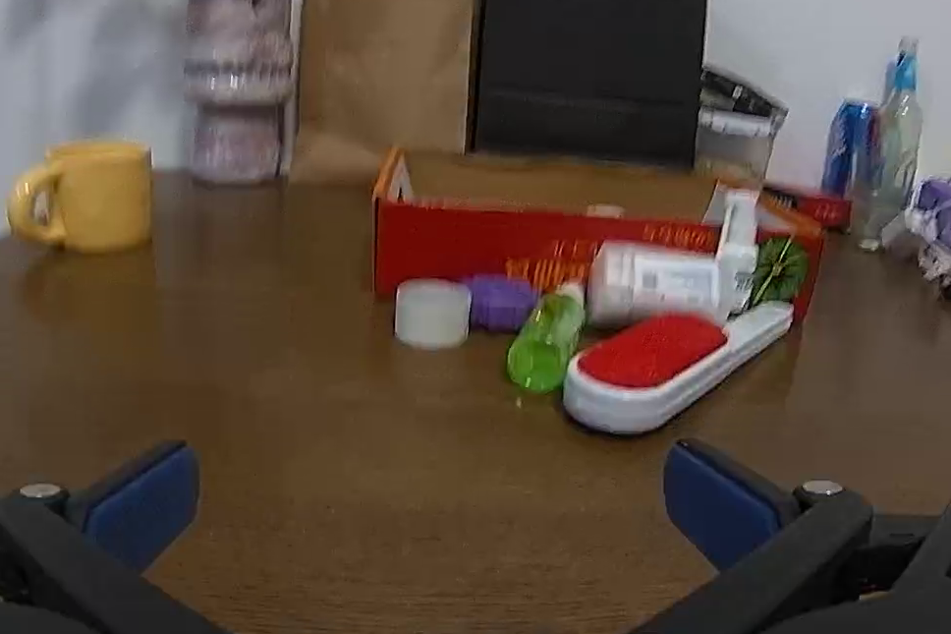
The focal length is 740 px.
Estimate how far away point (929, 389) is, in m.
0.403
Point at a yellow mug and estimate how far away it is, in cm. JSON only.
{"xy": [95, 188], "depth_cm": 54.1}
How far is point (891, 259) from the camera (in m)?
0.715
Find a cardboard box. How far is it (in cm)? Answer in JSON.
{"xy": [450, 214], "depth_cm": 47.9}
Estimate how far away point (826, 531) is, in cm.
8.1
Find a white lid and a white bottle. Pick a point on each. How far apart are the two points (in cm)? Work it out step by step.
White lid: at (428, 307), depth: about 42.2 cm
White bottle: at (740, 223), depth: about 45.7 cm
Gap across the image: about 21.2 cm
Depth gap = 45.7 - 42.2 = 3.5 cm
Straight-line distance = sqrt(gap across the image^2 + depth gap^2) = sqrt(21.2^2 + 3.5^2) = 21.5 cm
